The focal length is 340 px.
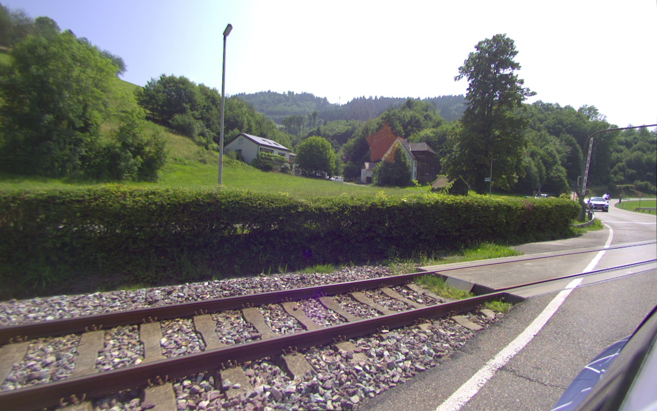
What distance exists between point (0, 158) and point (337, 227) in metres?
43.2

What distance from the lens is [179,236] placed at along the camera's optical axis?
22.3 feet

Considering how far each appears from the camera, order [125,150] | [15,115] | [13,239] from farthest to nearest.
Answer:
[125,150]
[15,115]
[13,239]

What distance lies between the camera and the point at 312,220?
7.88 meters

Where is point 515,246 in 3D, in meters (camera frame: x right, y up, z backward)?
(5.98, -1.36, -10.62)

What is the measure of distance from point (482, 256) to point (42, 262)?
9.20 m

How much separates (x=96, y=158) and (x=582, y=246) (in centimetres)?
4700

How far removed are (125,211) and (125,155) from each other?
148 feet

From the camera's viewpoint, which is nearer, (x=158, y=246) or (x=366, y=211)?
(x=158, y=246)

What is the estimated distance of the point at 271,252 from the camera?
7.63 meters

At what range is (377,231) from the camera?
8.82m

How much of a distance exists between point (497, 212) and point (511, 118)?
56.2 metres

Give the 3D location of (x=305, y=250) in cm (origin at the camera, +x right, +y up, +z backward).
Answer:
(-43, -111, -802)

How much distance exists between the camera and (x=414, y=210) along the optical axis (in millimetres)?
9141

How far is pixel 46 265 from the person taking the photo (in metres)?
5.69

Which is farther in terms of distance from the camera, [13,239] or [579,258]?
[579,258]

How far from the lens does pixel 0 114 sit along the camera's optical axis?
1345 inches

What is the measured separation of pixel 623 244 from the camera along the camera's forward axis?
11.4 m

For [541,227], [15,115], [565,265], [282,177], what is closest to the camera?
[565,265]

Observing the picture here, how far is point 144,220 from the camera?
244 inches

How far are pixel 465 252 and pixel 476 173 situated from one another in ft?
189

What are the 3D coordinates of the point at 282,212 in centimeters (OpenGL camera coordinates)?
(-92, -23, -740)

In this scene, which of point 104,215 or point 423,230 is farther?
point 423,230
